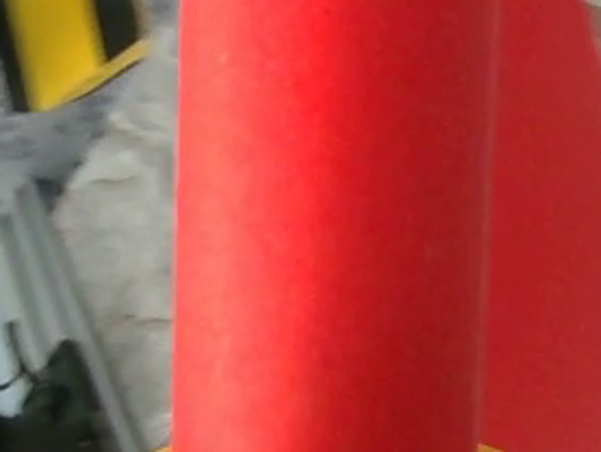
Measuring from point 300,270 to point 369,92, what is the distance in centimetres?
1.1

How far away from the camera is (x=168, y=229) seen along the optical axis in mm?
557

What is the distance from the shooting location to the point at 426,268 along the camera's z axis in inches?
2.00

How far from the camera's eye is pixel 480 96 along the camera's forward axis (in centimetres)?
5.3

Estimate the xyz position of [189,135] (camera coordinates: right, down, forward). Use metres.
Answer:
(-0.007, -0.006, 0.053)

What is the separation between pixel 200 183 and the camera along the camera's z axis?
52 mm

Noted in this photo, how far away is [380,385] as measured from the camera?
0.050 m

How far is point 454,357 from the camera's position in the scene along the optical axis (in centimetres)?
5.3

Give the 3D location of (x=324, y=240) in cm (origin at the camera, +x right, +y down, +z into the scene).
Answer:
(0.1, 0.1, 4.9)

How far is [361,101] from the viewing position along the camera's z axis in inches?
1.91

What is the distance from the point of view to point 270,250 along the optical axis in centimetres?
4.9

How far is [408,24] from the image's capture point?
49mm

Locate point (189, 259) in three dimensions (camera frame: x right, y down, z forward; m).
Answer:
(-0.007, 0.002, 0.053)
